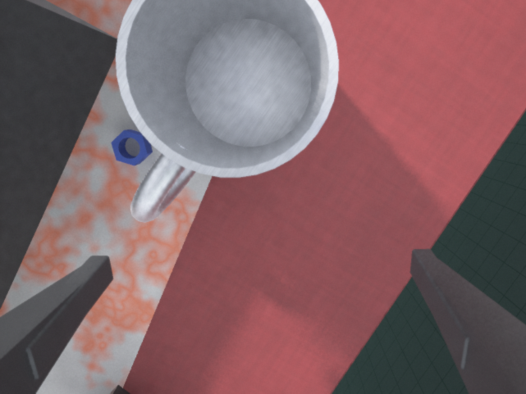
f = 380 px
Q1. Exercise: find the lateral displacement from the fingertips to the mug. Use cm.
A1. Maybe 2.4 centimeters left.

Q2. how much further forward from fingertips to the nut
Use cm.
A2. It's 8.2 centimeters.

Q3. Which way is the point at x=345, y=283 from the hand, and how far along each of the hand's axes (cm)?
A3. The move is 4.0 centimeters right, 6.2 centimeters down and 7.7 centimeters forward.

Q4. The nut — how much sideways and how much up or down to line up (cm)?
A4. Just 7.6 centimeters left and 1.6 centimeters up.

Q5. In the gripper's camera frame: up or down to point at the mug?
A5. The gripper should go up.

